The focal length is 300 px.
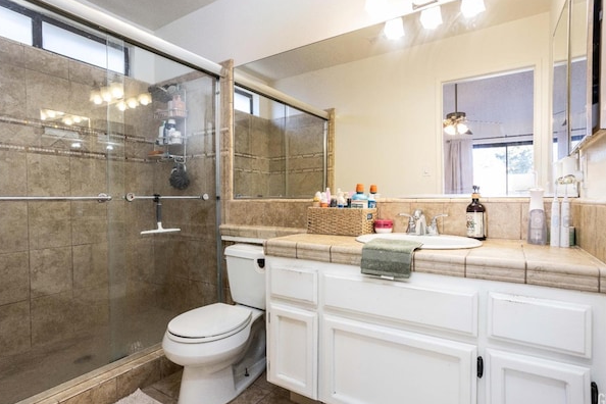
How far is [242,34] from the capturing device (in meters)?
2.29

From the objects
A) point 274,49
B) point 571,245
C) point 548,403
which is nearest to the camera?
point 548,403

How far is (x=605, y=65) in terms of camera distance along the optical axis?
2.63ft

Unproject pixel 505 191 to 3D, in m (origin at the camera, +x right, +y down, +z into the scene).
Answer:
(0.92, -0.05, 1.36)

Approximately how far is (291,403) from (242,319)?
488 mm

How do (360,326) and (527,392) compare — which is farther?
(360,326)

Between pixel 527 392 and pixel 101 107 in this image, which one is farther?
pixel 101 107

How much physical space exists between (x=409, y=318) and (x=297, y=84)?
1.58 meters

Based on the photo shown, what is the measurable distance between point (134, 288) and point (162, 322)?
35 centimetres

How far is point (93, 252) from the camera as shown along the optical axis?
7.42 feet

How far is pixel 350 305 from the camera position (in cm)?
114

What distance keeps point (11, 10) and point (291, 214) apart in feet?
6.39

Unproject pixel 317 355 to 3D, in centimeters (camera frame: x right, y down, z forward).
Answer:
(6, 63, 124)

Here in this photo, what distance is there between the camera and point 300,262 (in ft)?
4.20

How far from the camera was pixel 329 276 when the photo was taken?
1.20 meters

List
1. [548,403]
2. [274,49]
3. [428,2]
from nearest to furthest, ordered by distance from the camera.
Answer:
1. [548,403]
2. [428,2]
3. [274,49]

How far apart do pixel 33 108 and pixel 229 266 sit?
1.68 meters

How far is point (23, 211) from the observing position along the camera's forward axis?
6.62ft

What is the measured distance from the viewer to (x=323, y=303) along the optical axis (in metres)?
1.22

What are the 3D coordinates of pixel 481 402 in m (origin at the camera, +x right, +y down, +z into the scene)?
(0.55, 0.62, 0.92)

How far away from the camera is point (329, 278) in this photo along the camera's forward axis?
1.20 meters

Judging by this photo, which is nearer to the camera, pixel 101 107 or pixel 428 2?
pixel 428 2

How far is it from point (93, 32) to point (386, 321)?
222cm
